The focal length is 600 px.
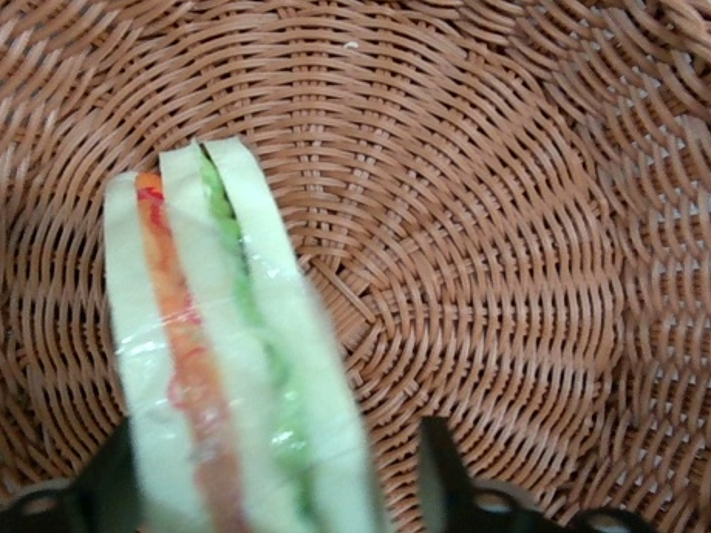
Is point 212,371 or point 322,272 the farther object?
point 322,272

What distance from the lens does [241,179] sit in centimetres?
16.8

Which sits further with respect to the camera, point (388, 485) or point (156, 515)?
point (388, 485)

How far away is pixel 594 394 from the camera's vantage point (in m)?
0.217

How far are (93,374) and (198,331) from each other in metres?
0.089

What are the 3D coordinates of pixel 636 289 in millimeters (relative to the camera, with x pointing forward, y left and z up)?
(210, -96, -8)

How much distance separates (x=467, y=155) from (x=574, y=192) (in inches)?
1.54

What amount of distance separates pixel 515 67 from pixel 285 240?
10.2cm

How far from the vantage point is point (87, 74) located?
0.632 ft

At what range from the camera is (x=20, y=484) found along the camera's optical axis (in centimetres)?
20.5

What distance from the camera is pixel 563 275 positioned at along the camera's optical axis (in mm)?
208

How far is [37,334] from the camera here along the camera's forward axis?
20.6 centimetres

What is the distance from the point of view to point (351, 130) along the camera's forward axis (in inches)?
7.91

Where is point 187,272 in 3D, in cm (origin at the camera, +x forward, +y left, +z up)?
(15.0, 4.2, -0.2)

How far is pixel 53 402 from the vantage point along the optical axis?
0.210m

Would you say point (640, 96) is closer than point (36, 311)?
Yes

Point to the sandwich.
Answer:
(238, 380)

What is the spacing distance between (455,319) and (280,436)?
0.096 meters
